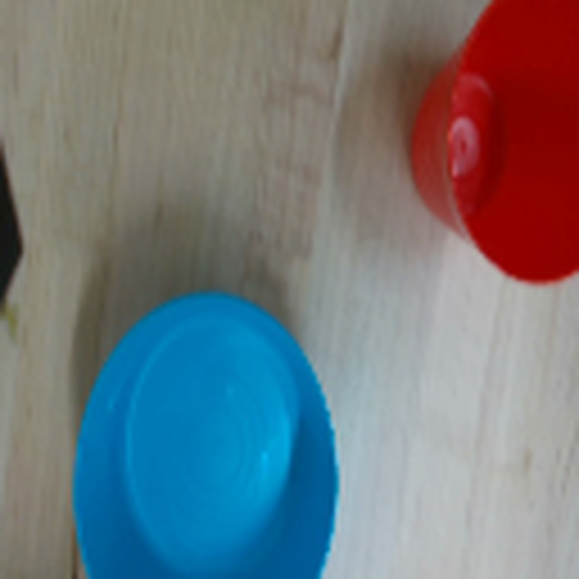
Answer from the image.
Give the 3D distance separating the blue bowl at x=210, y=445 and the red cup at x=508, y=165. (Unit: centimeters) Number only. 18.5
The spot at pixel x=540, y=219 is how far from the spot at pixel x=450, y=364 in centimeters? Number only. 7.5
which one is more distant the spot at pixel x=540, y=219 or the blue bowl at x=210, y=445 blue bowl at x=210, y=445
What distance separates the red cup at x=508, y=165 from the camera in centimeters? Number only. 28.3
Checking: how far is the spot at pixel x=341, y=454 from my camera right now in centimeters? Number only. 29.7
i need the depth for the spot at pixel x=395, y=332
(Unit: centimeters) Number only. 29.4
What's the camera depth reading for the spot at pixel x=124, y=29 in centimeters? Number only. 27.4
